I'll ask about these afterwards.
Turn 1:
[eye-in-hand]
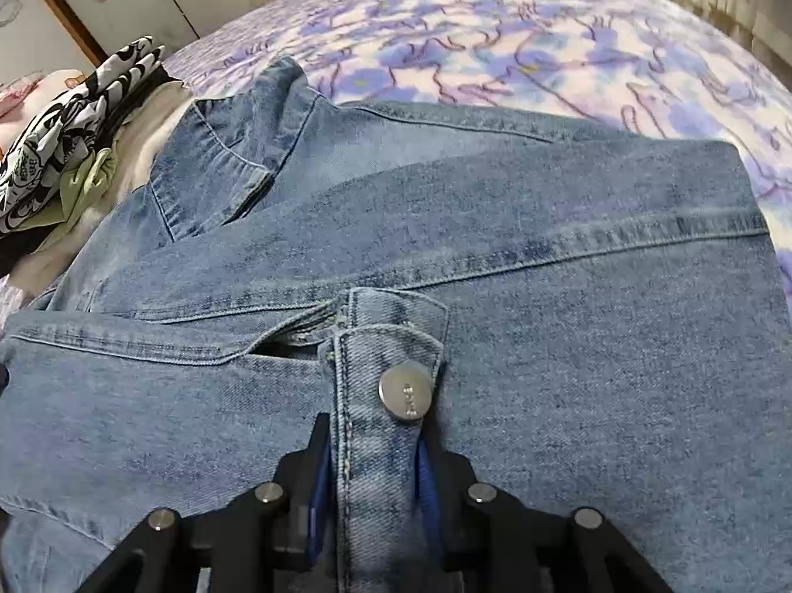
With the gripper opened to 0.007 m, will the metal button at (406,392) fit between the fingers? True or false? False
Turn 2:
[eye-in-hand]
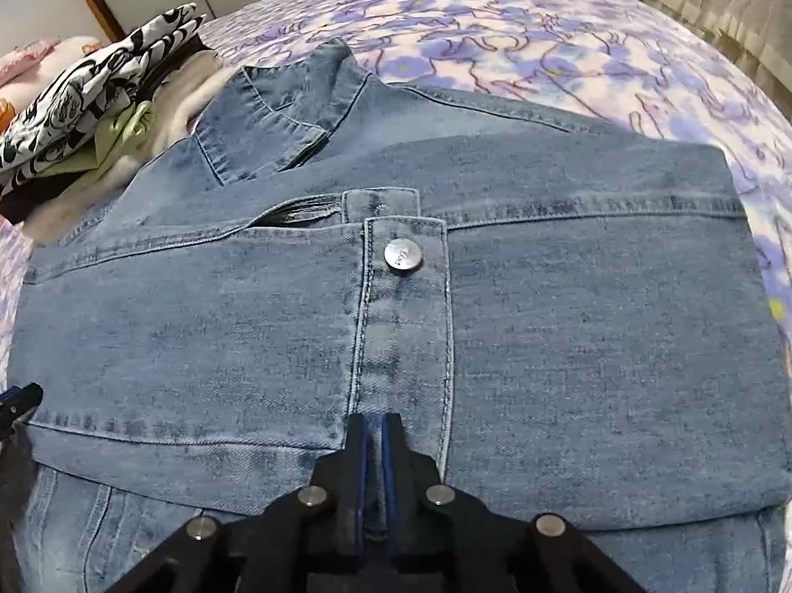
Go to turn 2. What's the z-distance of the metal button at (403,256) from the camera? 0.159 m
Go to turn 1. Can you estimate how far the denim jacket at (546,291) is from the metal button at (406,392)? 0.064 m
